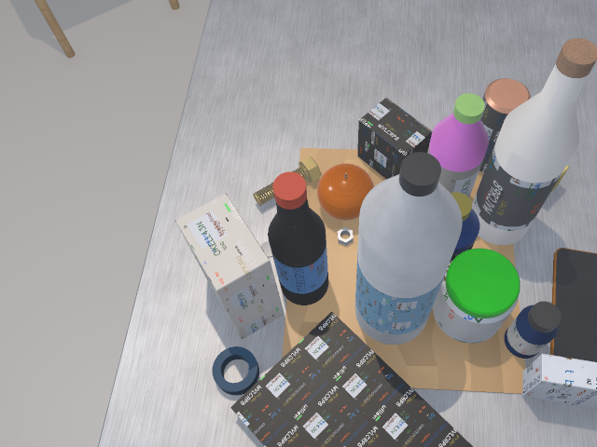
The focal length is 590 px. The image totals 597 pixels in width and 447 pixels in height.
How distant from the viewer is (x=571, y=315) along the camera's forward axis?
27.14 inches

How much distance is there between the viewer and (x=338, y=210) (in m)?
0.732

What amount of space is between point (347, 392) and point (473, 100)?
0.339 meters

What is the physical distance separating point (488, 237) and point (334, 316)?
222 millimetres

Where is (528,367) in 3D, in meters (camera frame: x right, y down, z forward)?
(0.254, 0.159, 0.648)

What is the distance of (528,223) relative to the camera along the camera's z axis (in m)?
0.704

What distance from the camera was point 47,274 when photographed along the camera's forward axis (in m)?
1.595

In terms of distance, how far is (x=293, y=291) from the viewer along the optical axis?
0.687 m

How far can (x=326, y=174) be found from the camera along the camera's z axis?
2.430 ft

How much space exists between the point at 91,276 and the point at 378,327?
3.688ft

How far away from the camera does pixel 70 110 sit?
185.1 centimetres

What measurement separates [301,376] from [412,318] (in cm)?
14.2

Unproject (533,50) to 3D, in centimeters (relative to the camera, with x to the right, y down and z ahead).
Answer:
(35.6, -26.2, 89.1)

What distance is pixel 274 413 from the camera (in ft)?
2.101

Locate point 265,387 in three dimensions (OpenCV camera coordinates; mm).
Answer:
(-36, 180, 654)

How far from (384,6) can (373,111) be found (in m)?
0.291

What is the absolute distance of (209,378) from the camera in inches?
27.31

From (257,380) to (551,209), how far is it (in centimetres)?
43.3
